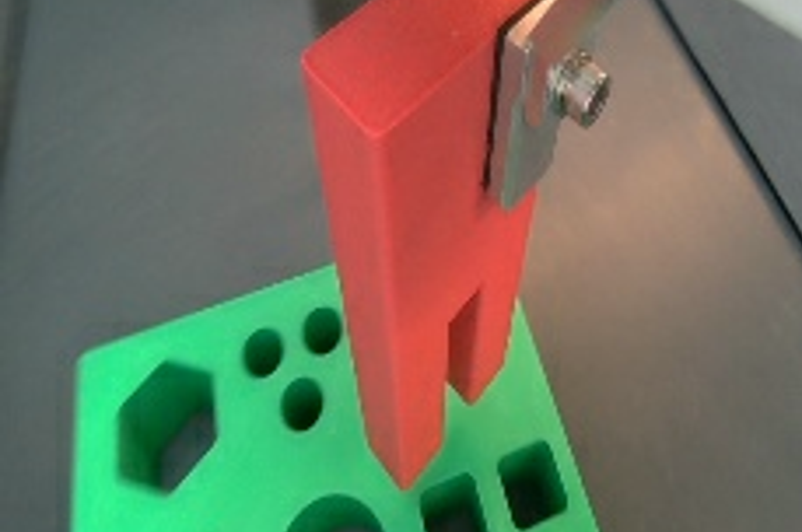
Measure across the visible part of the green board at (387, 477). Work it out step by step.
Actual span ≈ 23.5 cm
Endpoints: (75, 477), (576, 477)
Span in pixels = 576 − 75 = 501 px
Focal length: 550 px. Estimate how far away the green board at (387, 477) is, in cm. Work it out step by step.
Depth = focal length × actual span ÷ span in pixels = 550 × 23.5 ÷ 501 = 25.8 cm
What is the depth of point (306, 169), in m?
0.40
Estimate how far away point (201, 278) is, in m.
0.36
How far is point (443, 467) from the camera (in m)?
0.26
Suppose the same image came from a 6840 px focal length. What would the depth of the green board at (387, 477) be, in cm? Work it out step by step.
Depth = focal length × actual span ÷ span in pixels = 6840 × 23.5 ÷ 501 = 320.8 cm
